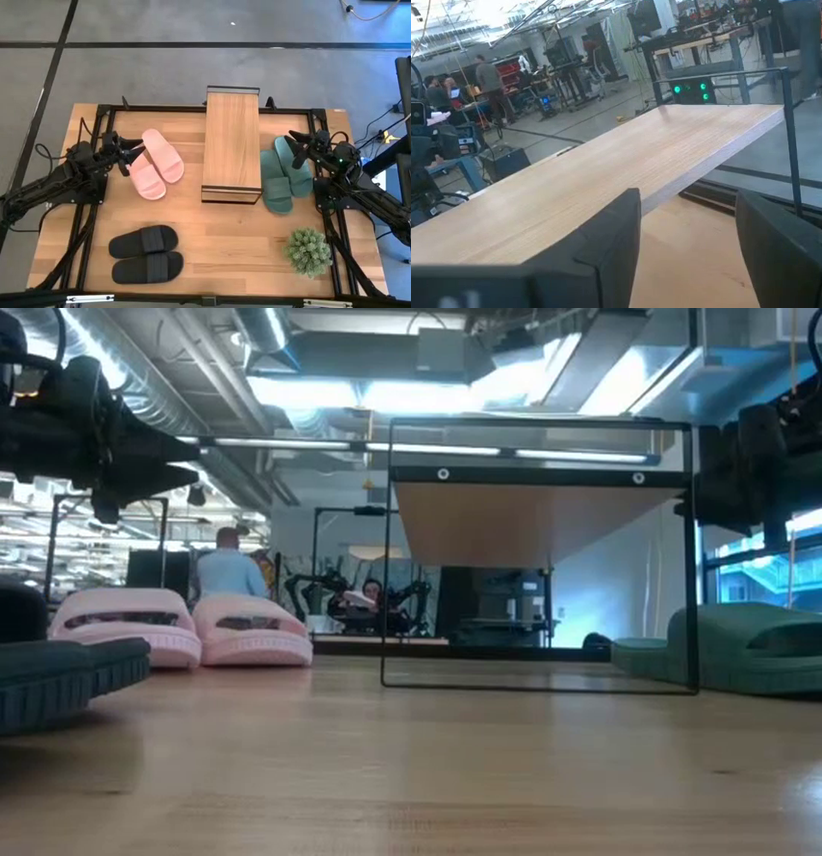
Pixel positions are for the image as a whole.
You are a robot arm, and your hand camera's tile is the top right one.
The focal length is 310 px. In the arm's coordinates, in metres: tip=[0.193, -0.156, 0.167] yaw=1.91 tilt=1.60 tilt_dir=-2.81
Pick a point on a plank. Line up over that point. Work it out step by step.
Plank: at (630, 161)
Where the gripper would land: (714, 296)
Gap right in the picture: about -0.046 m
Gap up in the picture: about 0.175 m
Picture right, in the arm's axes = (cos(yaw), sin(yaw)) = (cos(1.91), sin(1.91)) = (-0.333, 0.943)
Picture up, in the arm's axes = (-sin(yaw), cos(yaw)) = (-0.943, -0.333)
Move = gap right * picture right + gap up * picture up = -0.046 * (-0.333, 0.943) + 0.175 * (-0.943, -0.333) = (-0.150, -0.102) m
New position = tip + move = (0.193, -0.156) + (-0.150, -0.102) = (0.043, -0.258) m
Distance to move = sqrt((-0.150)^2 + (-0.102)^2) = 0.181 m
Lined up before the move (within 0.02 m)? 0.181 >= 0.02, so no
